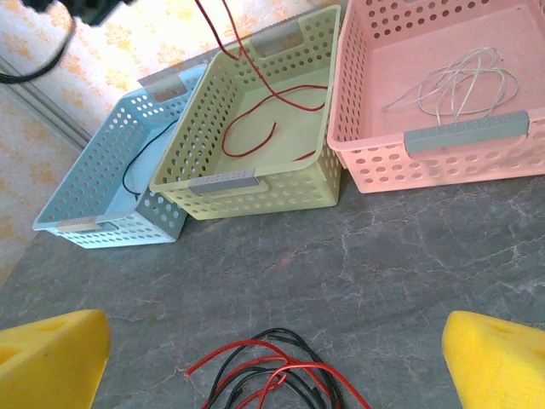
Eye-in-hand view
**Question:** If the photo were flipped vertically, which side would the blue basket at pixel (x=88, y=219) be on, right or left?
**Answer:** left

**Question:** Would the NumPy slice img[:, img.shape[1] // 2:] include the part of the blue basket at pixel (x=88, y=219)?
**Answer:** no

